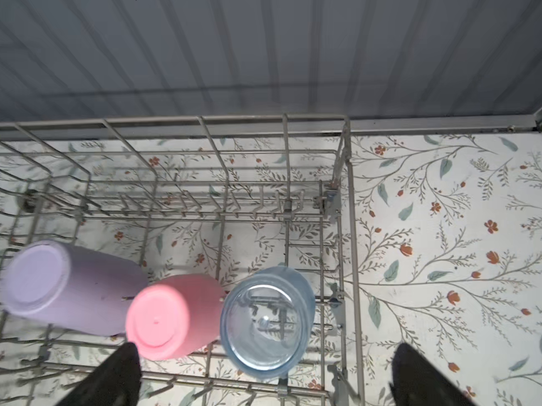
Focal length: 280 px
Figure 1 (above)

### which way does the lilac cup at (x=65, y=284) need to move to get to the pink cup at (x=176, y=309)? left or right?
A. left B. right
B

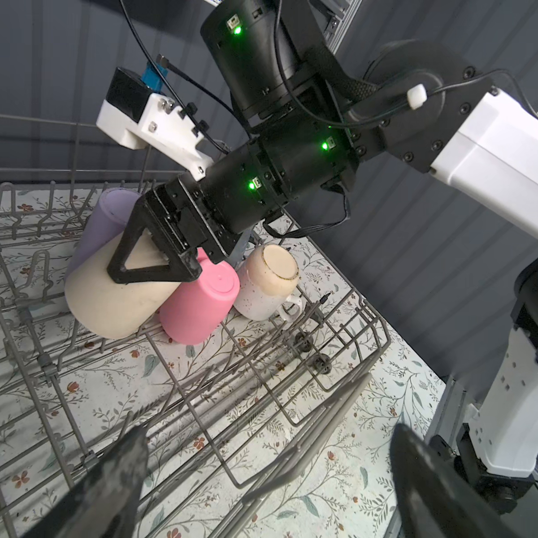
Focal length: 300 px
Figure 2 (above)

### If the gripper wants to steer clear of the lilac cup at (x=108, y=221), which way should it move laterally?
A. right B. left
A

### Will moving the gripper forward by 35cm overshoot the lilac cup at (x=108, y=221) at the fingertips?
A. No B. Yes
B

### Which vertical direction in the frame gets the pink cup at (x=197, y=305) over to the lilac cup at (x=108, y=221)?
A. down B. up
B

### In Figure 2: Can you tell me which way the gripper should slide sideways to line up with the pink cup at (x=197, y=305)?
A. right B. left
B

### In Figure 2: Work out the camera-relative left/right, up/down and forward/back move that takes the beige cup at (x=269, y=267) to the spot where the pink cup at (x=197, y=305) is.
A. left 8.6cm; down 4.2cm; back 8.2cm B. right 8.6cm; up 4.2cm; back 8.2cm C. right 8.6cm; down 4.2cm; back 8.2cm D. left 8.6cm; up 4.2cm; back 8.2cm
A

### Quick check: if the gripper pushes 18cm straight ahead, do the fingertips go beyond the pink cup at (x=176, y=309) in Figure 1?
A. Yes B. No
A

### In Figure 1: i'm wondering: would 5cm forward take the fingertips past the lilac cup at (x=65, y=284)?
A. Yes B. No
B

